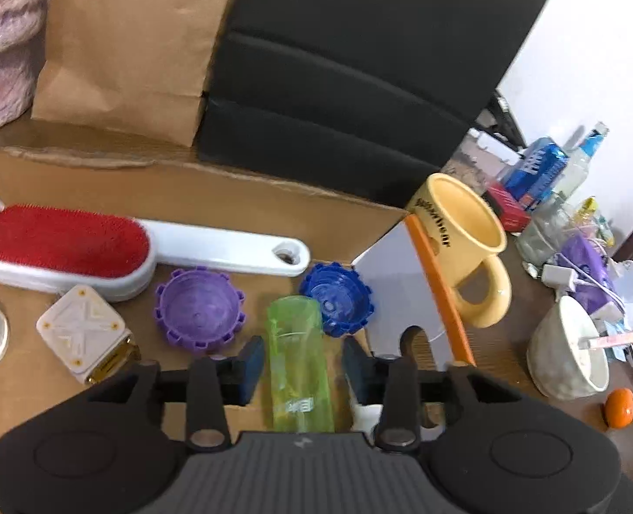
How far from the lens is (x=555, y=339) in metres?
0.251

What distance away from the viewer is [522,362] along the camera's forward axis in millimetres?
290

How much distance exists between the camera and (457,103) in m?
0.271

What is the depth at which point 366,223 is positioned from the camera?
234 mm

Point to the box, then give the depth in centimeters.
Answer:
(201, 191), 18.6 centimeters

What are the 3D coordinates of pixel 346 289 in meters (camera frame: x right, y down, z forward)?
(0.021, 0.023, 0.228)

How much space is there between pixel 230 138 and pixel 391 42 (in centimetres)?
16.6

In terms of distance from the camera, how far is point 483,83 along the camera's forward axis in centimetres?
25.3

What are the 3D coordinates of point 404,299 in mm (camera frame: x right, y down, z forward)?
(60, 29, 216)

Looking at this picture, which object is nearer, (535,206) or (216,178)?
(216,178)

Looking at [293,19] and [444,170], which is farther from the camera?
[444,170]

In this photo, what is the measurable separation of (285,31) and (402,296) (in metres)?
0.221

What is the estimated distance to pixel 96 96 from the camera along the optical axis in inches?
9.26

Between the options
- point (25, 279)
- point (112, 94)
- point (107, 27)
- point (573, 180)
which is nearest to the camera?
point (25, 279)

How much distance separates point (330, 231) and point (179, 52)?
20.8cm

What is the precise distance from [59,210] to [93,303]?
0.077m

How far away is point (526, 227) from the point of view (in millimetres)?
444

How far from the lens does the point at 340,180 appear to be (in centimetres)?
32.8
